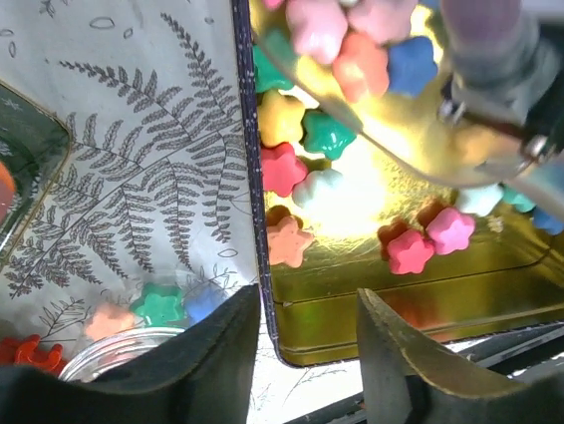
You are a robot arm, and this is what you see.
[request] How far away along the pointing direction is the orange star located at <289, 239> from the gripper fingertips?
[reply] That'd be 5.0 centimetres.
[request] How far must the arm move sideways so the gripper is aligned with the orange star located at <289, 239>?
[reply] 0.8 centimetres left.
